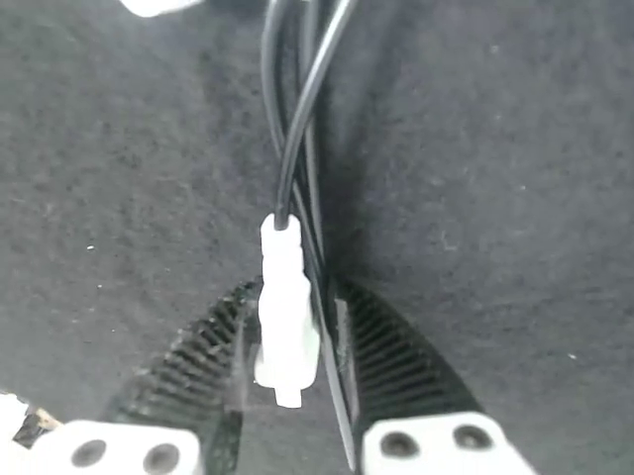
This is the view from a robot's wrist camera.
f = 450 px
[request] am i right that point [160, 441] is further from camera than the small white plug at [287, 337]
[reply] No
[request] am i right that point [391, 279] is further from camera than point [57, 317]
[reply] No
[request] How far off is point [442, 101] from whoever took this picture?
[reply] 9.2 centimeters
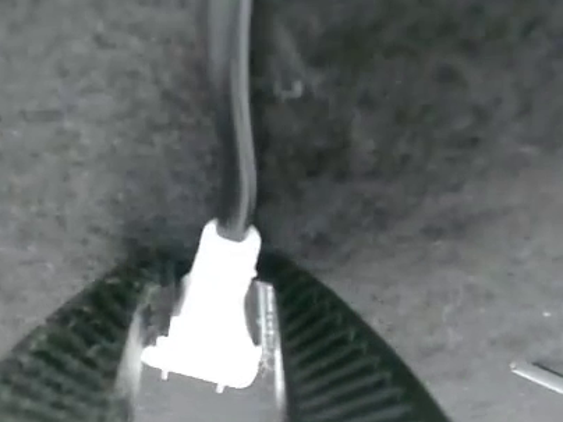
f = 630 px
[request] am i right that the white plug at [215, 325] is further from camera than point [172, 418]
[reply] No
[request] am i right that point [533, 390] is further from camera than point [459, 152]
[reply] Yes
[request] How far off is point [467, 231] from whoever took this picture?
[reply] 11.3 centimeters
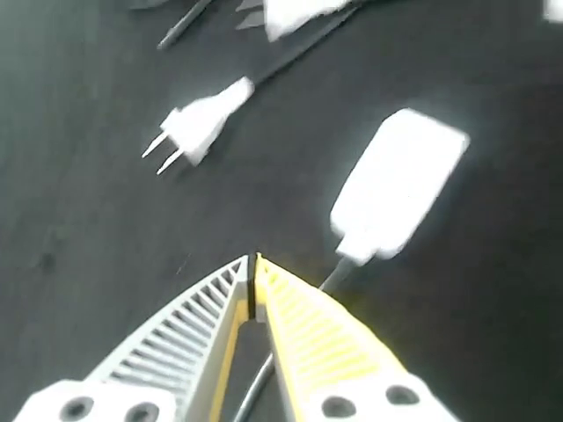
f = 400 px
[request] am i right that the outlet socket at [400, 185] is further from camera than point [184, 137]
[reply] No
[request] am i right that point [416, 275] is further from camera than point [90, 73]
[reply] No
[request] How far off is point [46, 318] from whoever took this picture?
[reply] 18.3 centimeters
